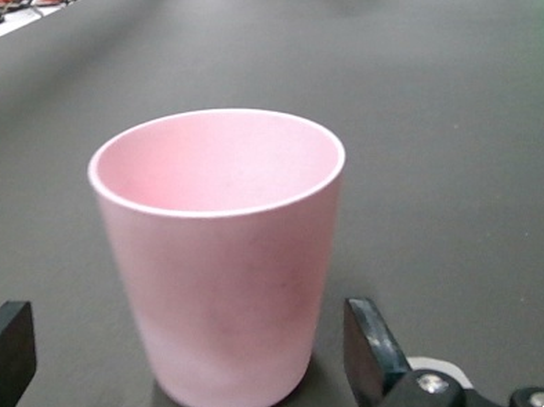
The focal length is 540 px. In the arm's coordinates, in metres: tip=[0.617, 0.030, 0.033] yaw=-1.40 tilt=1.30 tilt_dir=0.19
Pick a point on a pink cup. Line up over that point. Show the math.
Pink cup: pixel (217, 199)
Where the gripper would land: (199, 384)
Error right in the picture ~ 0.008 m
Error up in the picture ~ 0.047 m
Picture right, in the arm's axes = (cos(yaw), sin(yaw)) = (cos(-1.40), sin(-1.40)) = (0.170, -0.985)
Picture up, in the arm's axes = (-sin(yaw), cos(yaw)) = (0.985, 0.170)
Move = error right * picture right + error up * picture up = 0.008 * (0.170, -0.985) + 0.047 * (0.985, 0.170) = (0.048, 0.000) m
New position = tip + move = (0.617, 0.030) + (0.048, 0.000) = (0.665, 0.030) m
Length of the move = sqrt(0.048**2 + 0.000**2) = 0.048 m
Lined up already (within 0.02 m)? 0.048 >= 0.02, so no
